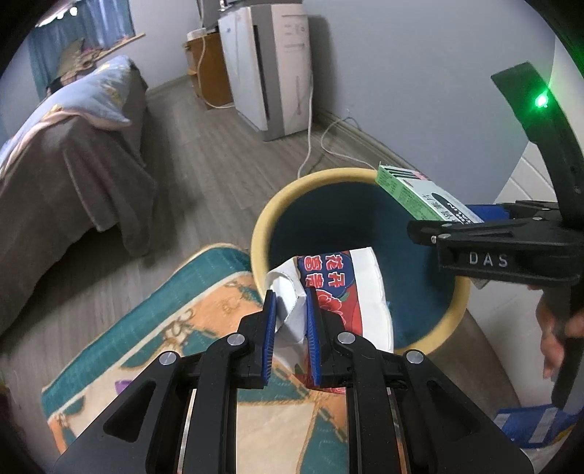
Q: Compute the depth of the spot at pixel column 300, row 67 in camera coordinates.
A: 64.9 cm or so.
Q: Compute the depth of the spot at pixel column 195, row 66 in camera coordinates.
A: 94.5 cm or so.
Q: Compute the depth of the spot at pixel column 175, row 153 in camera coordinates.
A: 88.4 cm or so.
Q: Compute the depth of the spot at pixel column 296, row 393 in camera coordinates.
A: 17.4 cm or so.
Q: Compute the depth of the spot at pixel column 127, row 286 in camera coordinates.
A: 51.2 cm or so.
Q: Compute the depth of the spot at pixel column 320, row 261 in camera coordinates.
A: 14.8 cm or so.
